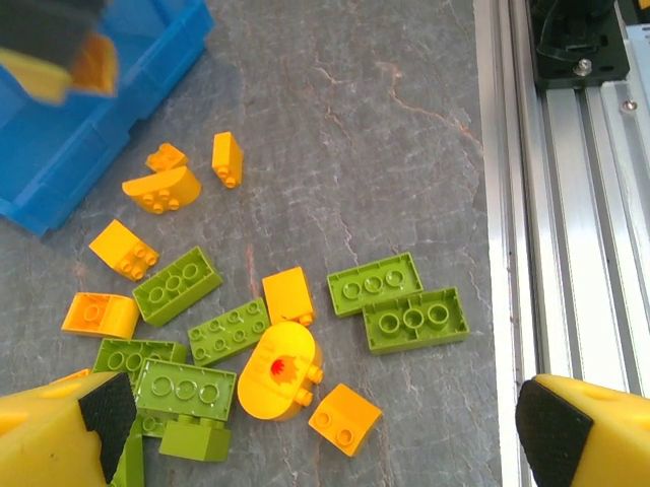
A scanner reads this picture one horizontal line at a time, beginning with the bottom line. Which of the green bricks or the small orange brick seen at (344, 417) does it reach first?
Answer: The small orange brick
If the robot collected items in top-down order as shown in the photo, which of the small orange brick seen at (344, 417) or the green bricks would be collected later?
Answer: The small orange brick
